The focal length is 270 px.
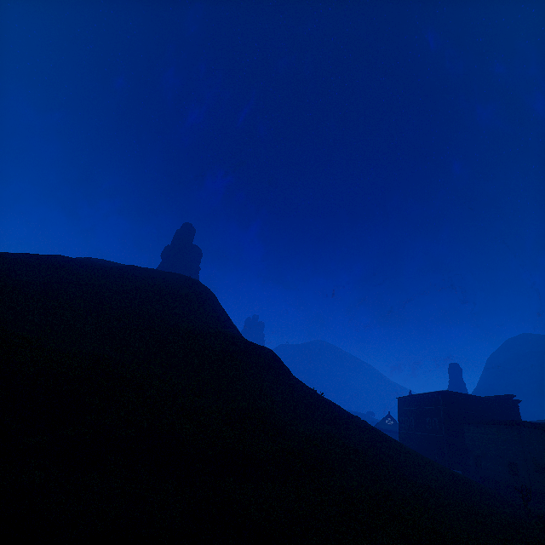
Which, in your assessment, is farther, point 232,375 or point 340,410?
point 340,410

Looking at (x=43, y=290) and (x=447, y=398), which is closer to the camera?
(x=43, y=290)

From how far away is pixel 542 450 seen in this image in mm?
30312

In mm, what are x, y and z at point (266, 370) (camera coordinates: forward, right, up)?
(28531, -580, -10298)

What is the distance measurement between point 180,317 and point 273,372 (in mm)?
13266

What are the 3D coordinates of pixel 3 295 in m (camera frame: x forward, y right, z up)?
(19.78, -19.50, -1.70)

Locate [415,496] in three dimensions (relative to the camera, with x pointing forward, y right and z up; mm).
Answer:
(17312, 9062, -14202)

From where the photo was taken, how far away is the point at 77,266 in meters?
34.9

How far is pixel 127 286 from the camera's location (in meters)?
33.7

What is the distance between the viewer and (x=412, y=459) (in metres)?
28.3

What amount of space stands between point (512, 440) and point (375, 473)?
22918 millimetres

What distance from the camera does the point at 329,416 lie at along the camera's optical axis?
29.6 m

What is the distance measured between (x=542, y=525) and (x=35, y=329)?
34.8 m

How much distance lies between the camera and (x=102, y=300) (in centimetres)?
2703

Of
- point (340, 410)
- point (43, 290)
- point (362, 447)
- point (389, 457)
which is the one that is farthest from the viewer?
point (340, 410)

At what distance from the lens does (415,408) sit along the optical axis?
49812 millimetres

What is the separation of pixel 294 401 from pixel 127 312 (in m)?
19.4

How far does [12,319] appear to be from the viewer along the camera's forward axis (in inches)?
703

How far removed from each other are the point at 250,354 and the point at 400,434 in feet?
146

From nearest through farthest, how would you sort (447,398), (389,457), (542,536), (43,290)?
(542,536) < (43,290) < (389,457) < (447,398)

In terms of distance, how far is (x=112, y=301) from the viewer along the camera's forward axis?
2767 cm

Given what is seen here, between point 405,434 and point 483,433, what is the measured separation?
728 inches

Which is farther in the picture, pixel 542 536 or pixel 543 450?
pixel 543 450
